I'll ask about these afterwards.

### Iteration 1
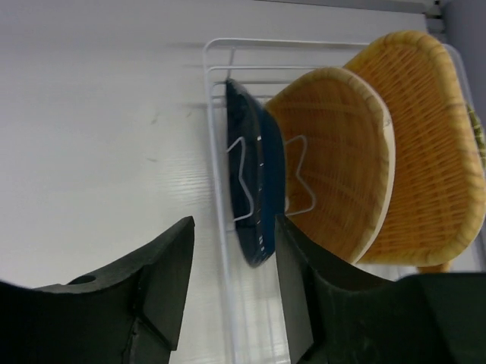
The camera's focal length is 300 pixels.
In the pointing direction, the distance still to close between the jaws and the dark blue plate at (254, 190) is 0.081 m.

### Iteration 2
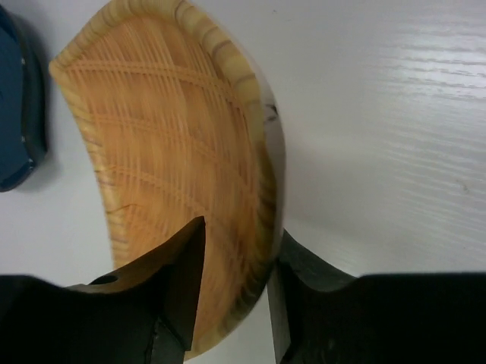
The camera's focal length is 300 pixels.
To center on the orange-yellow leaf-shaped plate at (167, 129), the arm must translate left.

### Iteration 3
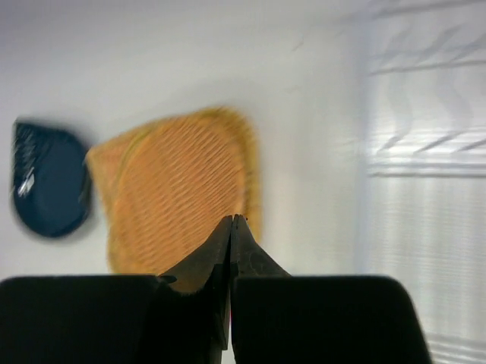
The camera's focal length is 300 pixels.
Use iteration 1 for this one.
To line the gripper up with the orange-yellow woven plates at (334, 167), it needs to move 0.095 m to the right.
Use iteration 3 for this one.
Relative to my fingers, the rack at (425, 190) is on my right.
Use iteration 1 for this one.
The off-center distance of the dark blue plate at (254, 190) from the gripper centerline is 0.014 m to the right.
